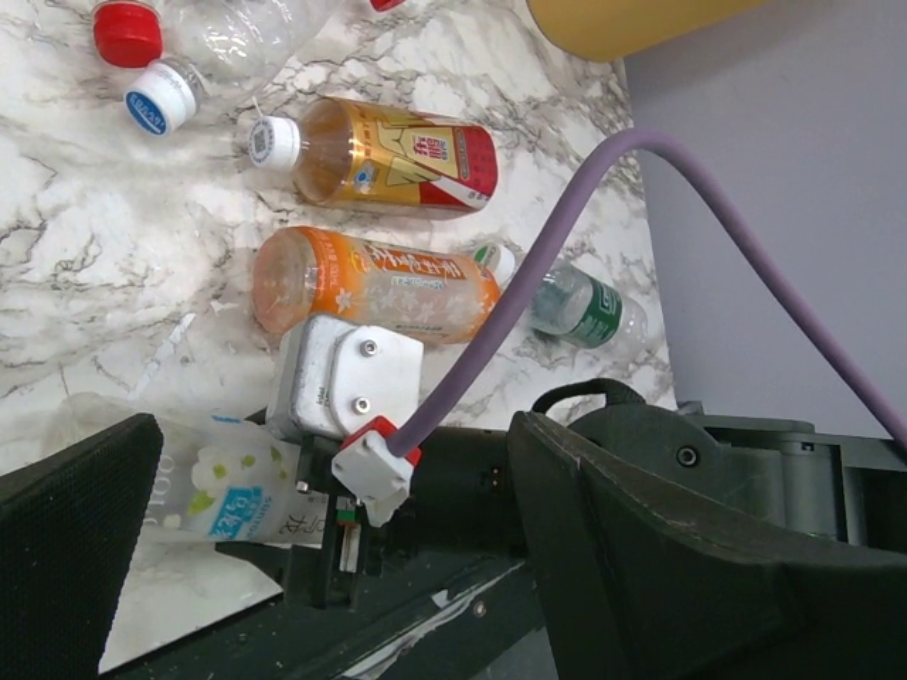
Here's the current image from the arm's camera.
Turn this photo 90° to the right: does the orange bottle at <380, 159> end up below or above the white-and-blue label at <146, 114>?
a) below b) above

a

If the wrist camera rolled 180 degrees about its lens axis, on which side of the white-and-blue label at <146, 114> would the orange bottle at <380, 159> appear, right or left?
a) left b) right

a

